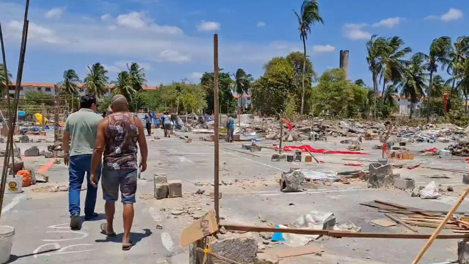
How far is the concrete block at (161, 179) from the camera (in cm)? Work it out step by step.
Opposite edges: (153, 178), (167, 178)
Actual size ≈ 25.5 cm
Size in the image = 167 - 153 = 14 px
Focal length ≈ 430 px
Depth = focal length · actual size / size in the image = 430 · 25.5 / 14 = 783.2 cm
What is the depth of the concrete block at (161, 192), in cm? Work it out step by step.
Opposite edges: (161, 183), (161, 199)
Actual size ≈ 28.2 cm
Size in the image = 199 - 183 = 16 px
Depth = focal length · actual size / size in the image = 430 · 28.2 / 16 = 757.9 cm
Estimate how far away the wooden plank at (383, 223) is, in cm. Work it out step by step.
Opposite edges: (371, 222), (396, 222)
Actual size ≈ 36.0 cm
Size in the image = 396 - 371 = 25 px
Depth = focal length · actual size / size in the image = 430 · 36.0 / 25 = 619.2 cm
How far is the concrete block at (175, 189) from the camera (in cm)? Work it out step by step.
Opposite edges: (175, 180), (175, 197)
Actual size ≈ 31.5 cm
Size in the image = 197 - 180 = 17 px
Depth = focal length · actual size / size in the image = 430 · 31.5 / 17 = 796.8 cm
